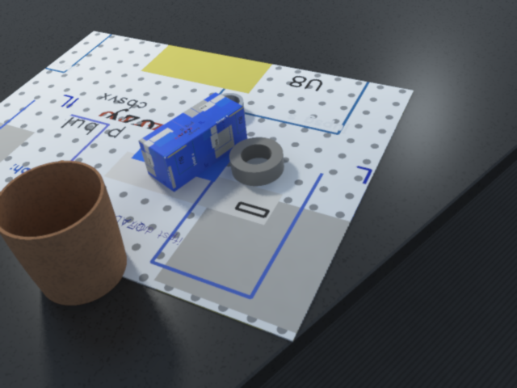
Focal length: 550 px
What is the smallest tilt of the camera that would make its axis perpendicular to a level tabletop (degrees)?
46°.
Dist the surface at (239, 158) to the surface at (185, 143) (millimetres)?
58 mm.
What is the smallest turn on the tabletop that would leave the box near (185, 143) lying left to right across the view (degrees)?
46°.
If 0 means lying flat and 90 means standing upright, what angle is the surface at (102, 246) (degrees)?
88°.
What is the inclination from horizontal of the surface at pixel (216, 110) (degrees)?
0°.
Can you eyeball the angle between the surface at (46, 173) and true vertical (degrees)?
0°.
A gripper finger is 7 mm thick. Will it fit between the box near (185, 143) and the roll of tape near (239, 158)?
Yes.
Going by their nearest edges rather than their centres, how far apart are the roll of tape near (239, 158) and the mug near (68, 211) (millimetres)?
131 mm.
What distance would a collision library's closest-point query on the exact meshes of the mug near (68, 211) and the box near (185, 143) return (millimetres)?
73 mm.
